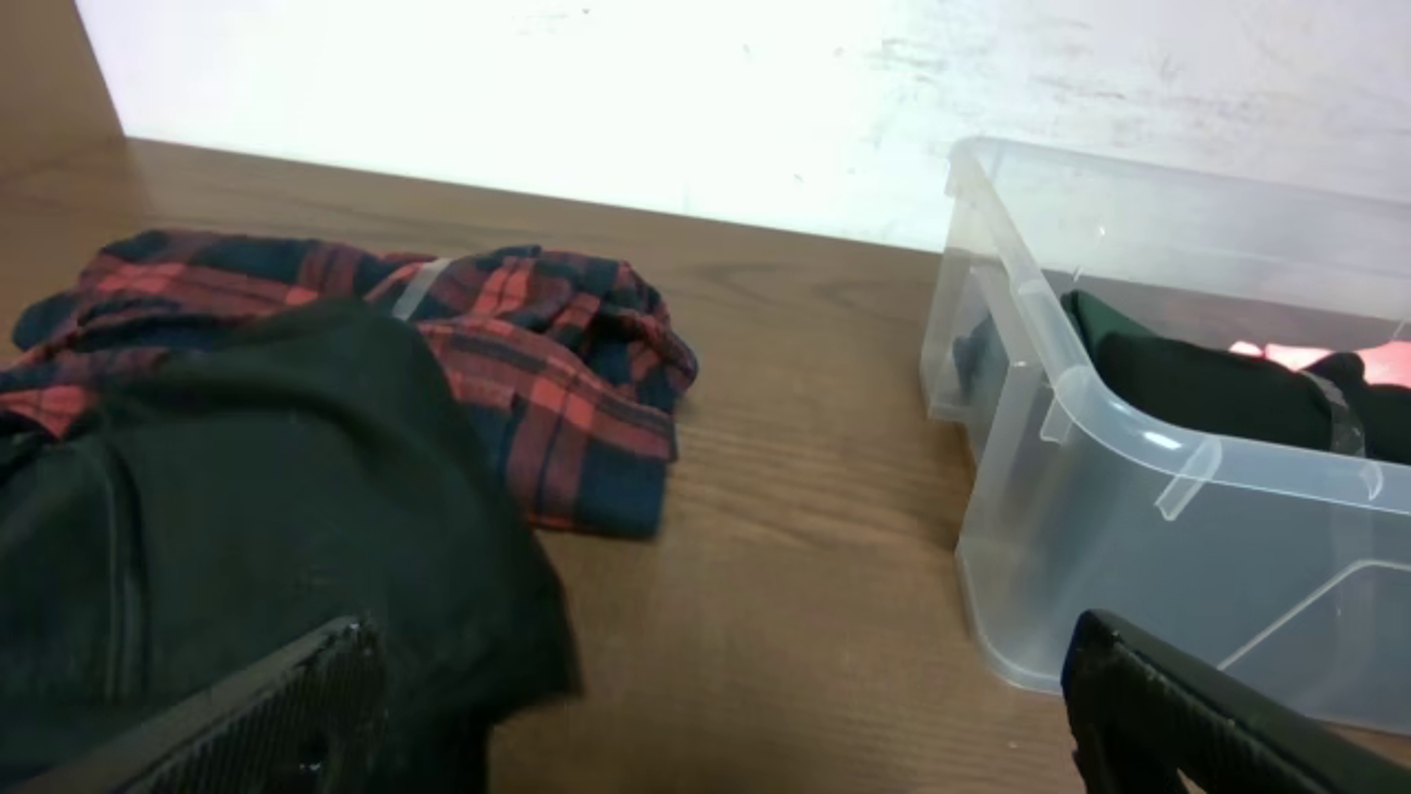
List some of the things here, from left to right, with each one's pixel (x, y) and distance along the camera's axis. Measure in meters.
- red plaid shirt: [569, 369], 0.309 m
- clear plastic bin: [1284, 570], 0.214 m

